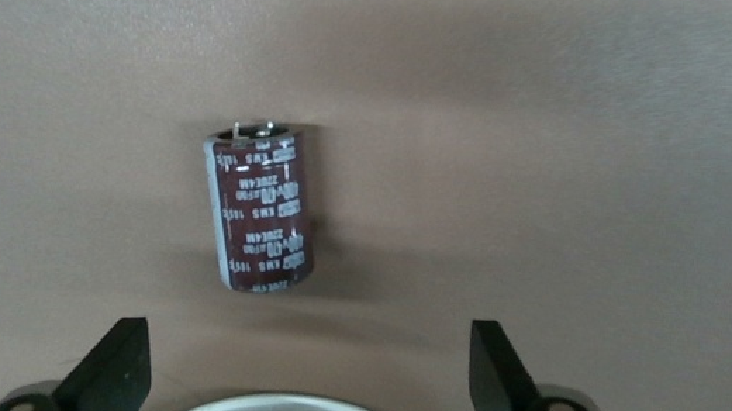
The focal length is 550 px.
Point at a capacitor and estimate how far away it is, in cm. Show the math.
Pixel: (259, 210)
Edge pixels: (215, 211), (304, 204)
Apparent size = sqrt((304 - 215)^2 + (211 - 204)^2) = 89 px
True size ≈ 2.6 cm
Distance = focal length * true size / apparent size = 550 * 2.6 / 89 = 16.1 cm
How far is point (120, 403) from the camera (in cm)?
13.3
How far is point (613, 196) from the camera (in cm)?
18.1
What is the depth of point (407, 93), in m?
0.18
